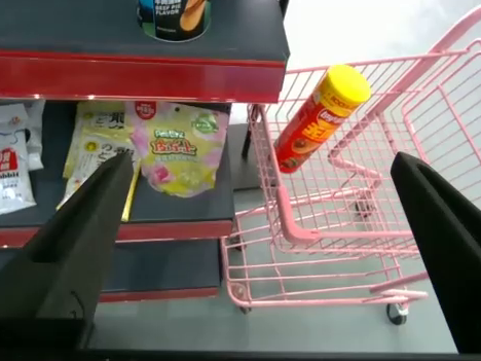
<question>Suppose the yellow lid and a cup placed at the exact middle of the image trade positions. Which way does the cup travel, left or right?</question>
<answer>right</answer>
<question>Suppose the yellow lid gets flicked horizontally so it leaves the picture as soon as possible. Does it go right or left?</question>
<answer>right</answer>
